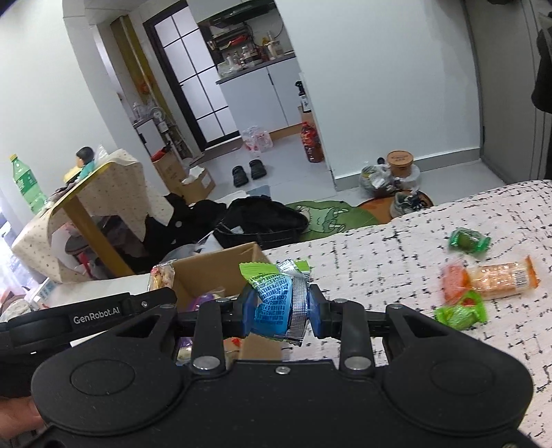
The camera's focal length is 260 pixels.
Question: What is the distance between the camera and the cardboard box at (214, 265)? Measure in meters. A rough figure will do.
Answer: 0.36 m.

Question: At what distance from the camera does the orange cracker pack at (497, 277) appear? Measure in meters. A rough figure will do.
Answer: 0.22 m.

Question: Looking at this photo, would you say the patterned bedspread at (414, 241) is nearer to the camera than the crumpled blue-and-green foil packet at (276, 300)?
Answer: No.

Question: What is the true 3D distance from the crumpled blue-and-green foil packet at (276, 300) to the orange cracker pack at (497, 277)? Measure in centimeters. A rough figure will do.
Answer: 28 cm.

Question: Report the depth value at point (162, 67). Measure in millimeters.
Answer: 2407 mm.

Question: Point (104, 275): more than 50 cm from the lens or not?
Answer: Yes.

